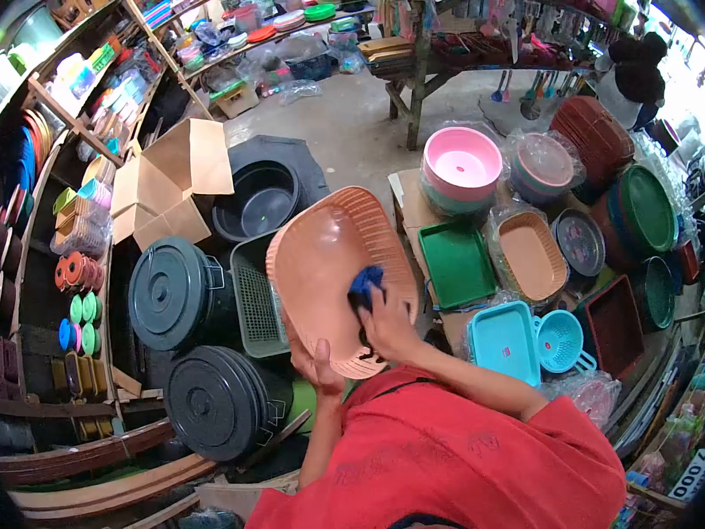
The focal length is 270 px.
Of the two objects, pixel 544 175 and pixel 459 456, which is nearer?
pixel 459 456

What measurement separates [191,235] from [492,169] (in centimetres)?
151.4

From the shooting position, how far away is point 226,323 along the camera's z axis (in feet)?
3.917

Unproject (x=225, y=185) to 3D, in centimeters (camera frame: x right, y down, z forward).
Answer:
(-73.8, -45.2, 140.8)

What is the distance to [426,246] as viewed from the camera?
3.472 ft

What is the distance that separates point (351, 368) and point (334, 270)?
0.585 feet

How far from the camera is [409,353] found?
441mm

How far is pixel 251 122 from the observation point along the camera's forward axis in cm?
227.5

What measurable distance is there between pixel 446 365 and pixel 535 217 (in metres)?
0.788

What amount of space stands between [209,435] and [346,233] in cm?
103.0

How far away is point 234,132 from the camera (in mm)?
2274

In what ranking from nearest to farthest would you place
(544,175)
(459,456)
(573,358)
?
(459,456)
(573,358)
(544,175)

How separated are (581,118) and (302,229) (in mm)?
1433

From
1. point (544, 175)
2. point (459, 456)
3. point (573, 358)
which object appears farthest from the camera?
point (544, 175)

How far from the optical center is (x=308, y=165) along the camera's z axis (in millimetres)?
1887

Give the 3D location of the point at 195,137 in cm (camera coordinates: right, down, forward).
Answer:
(-100.4, -80.3, 138.3)

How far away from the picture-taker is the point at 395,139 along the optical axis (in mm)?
1943

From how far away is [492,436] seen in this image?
236 mm

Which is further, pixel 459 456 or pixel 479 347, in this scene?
pixel 479 347

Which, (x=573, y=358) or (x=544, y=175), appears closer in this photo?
(x=573, y=358)

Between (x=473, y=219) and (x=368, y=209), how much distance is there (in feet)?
2.325

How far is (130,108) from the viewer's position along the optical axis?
1.674 metres

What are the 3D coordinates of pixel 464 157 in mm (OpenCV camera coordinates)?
(457, -433, 982)
